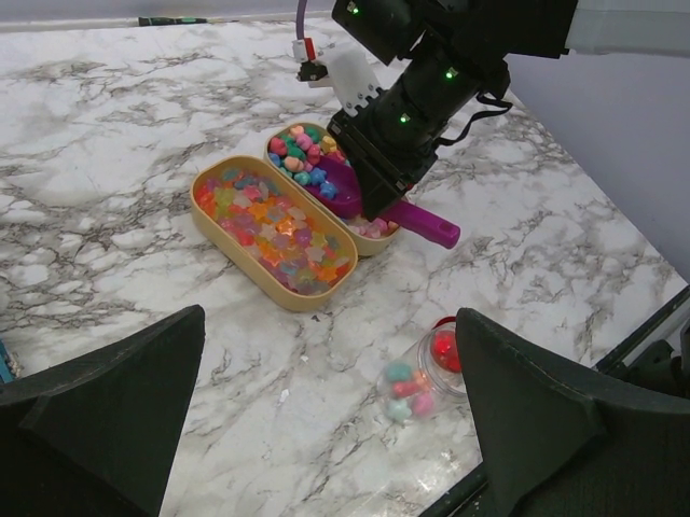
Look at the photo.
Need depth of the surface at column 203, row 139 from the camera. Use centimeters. It's about 52.5 centimeters away.
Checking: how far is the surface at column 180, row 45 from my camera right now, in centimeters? That's 60.0 centimeters.
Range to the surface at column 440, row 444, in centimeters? Depth: 42.1 centimeters.
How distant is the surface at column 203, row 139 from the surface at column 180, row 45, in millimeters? It comes to 184 millimeters.
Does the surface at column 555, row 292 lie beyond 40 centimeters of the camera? Yes.
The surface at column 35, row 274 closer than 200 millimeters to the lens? No.
